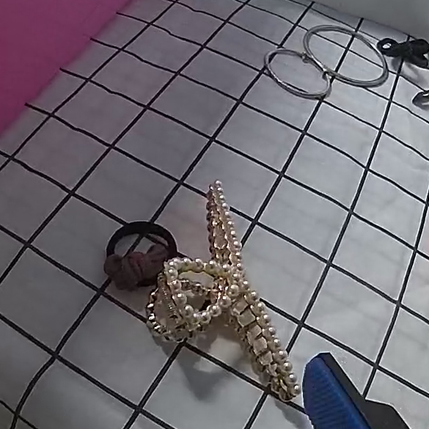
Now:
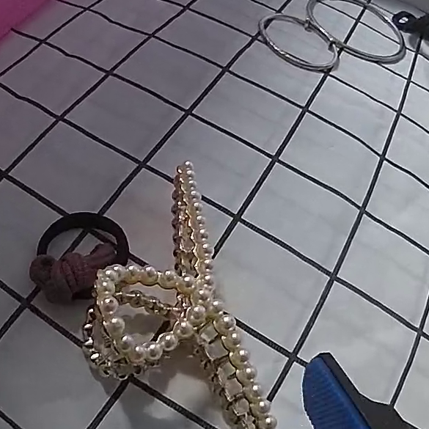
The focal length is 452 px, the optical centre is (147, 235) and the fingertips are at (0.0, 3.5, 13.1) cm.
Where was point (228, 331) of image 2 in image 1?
[255, 302]
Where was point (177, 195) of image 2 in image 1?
[210, 206]
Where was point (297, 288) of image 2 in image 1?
[302, 272]
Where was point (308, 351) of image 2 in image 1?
[312, 320]
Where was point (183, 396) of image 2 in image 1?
[222, 354]
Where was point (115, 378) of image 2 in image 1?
[174, 342]
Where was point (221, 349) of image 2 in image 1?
[249, 316]
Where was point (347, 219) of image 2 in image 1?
[339, 219]
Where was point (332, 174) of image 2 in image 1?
[326, 184]
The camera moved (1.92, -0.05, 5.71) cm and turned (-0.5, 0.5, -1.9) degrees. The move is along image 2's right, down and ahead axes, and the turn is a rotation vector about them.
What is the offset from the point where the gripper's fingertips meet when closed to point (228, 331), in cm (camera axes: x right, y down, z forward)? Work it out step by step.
Same point in image 1: (255, 302)
Lens distortion: small
Corrected for the turn = (255, 302) rotated by (0.5, -0.5, 1.9) degrees = (248, 301)
Shift in y = 301 − 331 = -30 px
Pixels from centre = 301 − 235 = 66 px
Depth = (focal length × move down − pixels from centre × move ahead) / shift = (452 × (-0.05) − 66 × 5.71) / (-30) = (-22.6 − 376.86) / (-30) = -399.46 / (-30) = 13.3 cm
Right of the camera = (x − centre x) × depth / focal length = (228 − 147) × 13.3 / 452 = 2.4 cm
Down from the camera = (y − centre y) × depth / focal length = (331 − 235) × 13.3 / 452 = 2.8 cm
From the fingertips = (right, down, depth) − fingertips = (2.4, 2.8, 13.3) − (0.0, 3.5, 13.1) = (2.4, -0.7, 0.2) cm
Between the fingers? maybe
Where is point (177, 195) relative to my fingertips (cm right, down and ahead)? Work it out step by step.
Same point in image 1: (210, 206)
Lens distortion: small
Corrected for the turn = (210, 206) rotated by (0.5, -0.5, 1.9) degrees = (207, 204)
Shift in x = 207 − 177 = 30 px
Pixels from centre = 207 − 147 = 60 px
Depth = (focal length × move right − pixels from centre × move ahead) / shift = (452 × 1.92 − 60 × 5.71) / 30 = (867.84 − 342.6) / 30 = 525.24 / 30 = 17.5 cm
Right of the camera = (x − centre x) × depth / focal length = (177 − 147) × 17.5 / 452 = 1.2 cm
Down from the camera = (y − centre y) × depth / focal length = (195 − 235) × 17.5 / 452 = -1.5 cm
From the fingertips = (right, down, depth) − fingertips = (1.2, -1.5, 17.5) − (0.0, 3.5, 13.1) = (1.2, -5.0, 4.4) cm
Between the fingers? no
